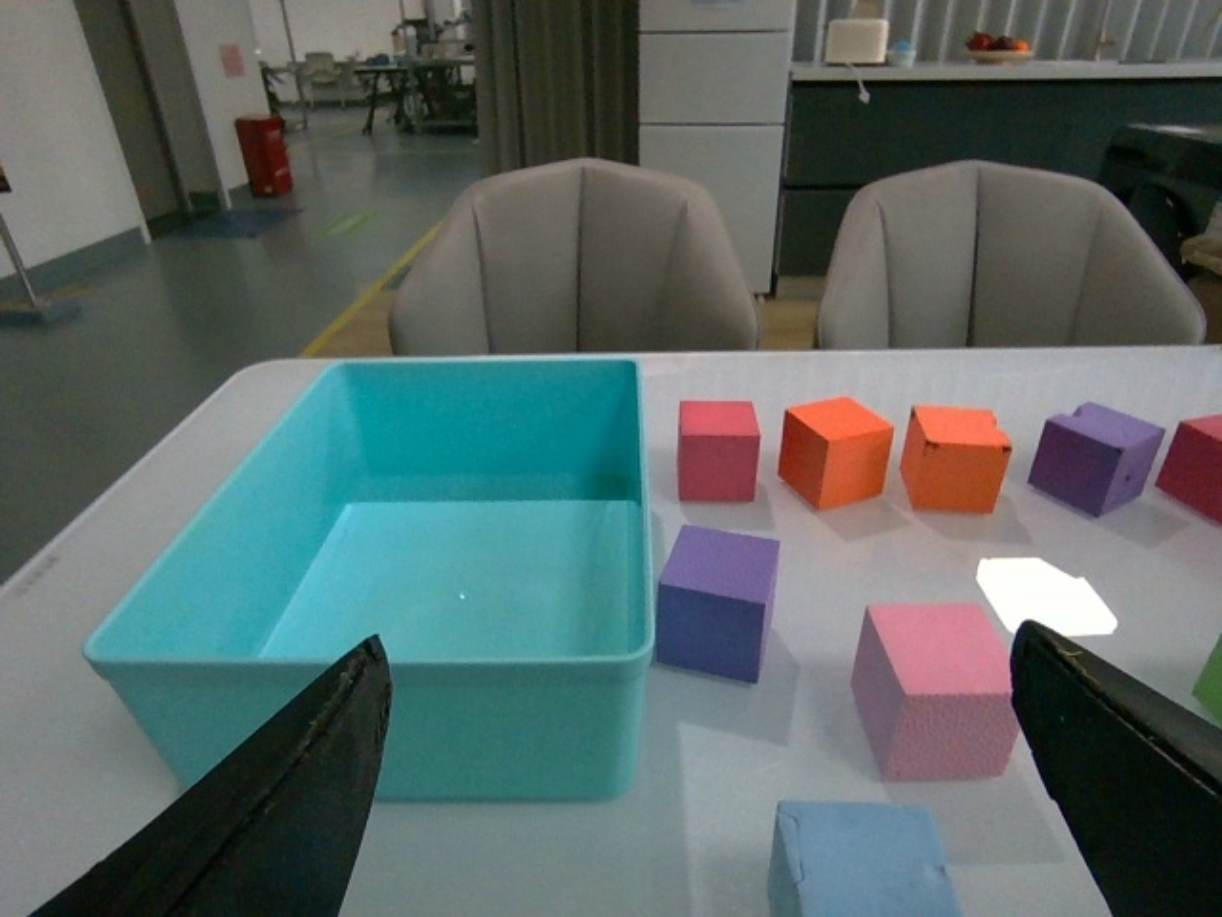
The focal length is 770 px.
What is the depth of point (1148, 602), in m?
0.48
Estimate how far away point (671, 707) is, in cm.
40.8
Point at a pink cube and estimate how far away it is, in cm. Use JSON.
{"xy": [930, 669], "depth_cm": 34.2}
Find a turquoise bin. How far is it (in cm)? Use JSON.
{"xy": [447, 507], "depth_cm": 58.0}
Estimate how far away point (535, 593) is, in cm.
49.1
